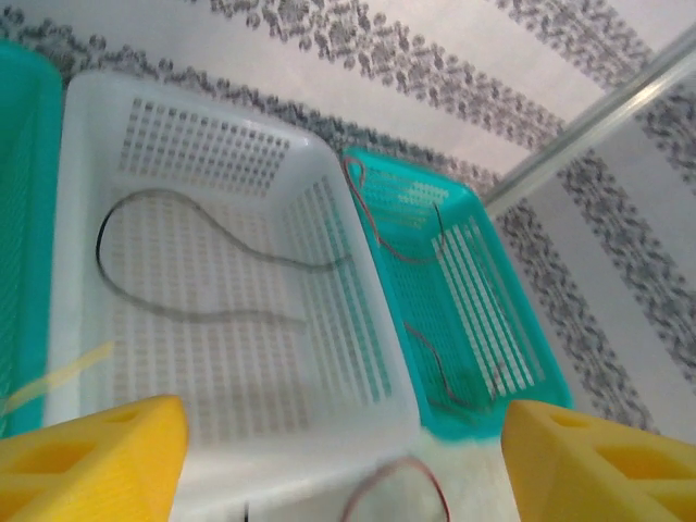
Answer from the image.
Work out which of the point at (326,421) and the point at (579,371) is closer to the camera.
the point at (326,421)
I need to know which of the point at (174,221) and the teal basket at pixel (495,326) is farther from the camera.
the teal basket at pixel (495,326)
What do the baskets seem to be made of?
They seem to be made of plastic.
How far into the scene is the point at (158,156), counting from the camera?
16.9 inches
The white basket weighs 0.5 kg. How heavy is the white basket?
0.5 kg
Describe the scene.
A white perforated basket sits between two teal ones, with a dark cable in the white basket and reddish and dark wires in the teal one on the right. Behind them is a white surface with grey patterned bands, crossed by a pale pole at the upper right. Two yellow gripper fingers show at the bottom edge, and a reddish wire lies near them.
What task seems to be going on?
The gripper seems to be sorting wires or cables into baskets.
